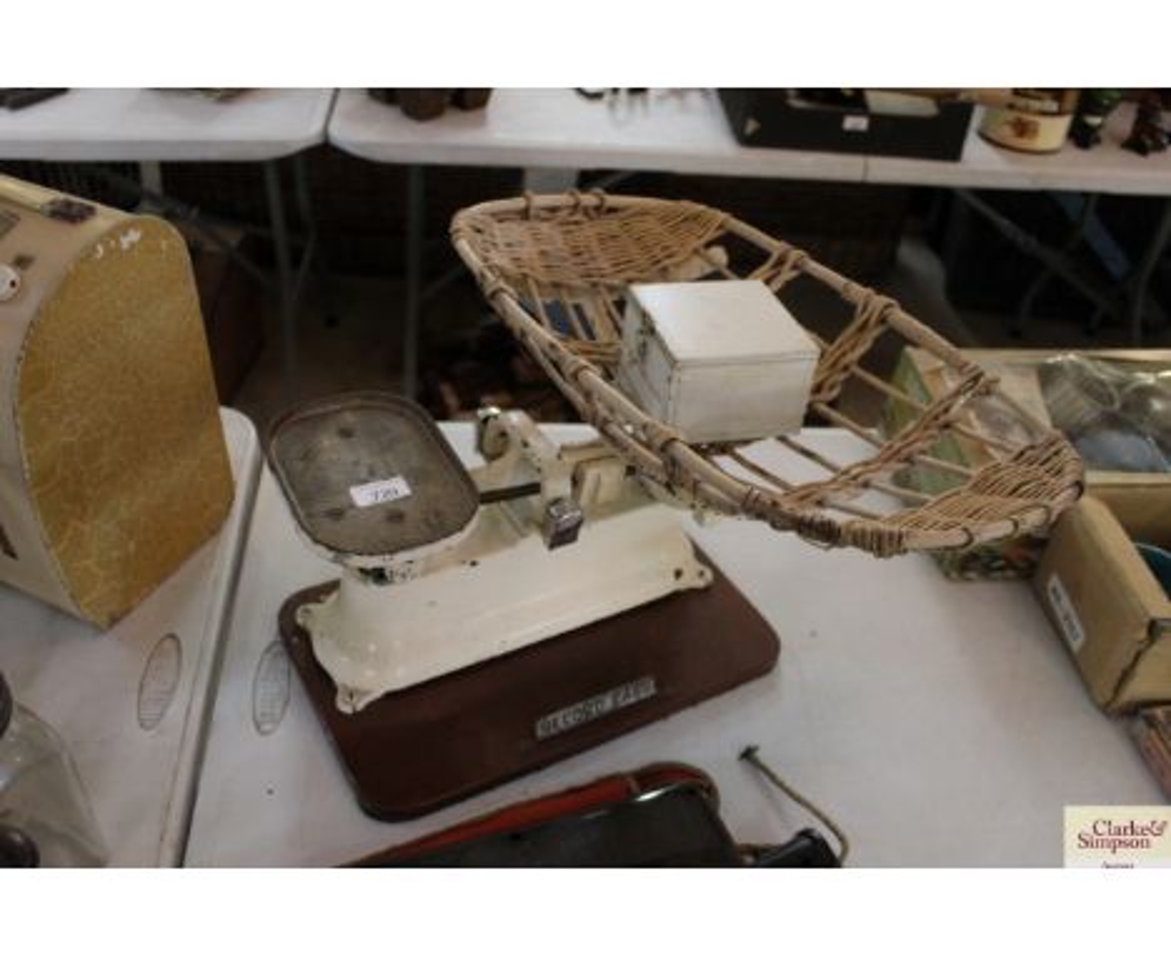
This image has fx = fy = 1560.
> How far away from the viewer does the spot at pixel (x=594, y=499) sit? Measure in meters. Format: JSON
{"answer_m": 1.33}
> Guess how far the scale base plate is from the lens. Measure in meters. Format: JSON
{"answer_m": 1.33}
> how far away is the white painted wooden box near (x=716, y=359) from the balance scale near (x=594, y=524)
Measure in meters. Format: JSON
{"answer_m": 0.20}
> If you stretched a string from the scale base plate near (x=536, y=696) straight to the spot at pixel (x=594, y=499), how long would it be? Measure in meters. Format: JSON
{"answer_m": 0.18}
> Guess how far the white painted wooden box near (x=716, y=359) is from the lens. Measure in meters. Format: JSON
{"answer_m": 1.23}
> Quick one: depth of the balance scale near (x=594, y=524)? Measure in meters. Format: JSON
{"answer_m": 1.35}
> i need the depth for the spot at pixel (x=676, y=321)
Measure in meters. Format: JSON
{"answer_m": 1.25}
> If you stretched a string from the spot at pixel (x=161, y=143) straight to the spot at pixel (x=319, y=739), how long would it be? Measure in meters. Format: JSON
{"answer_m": 1.01}
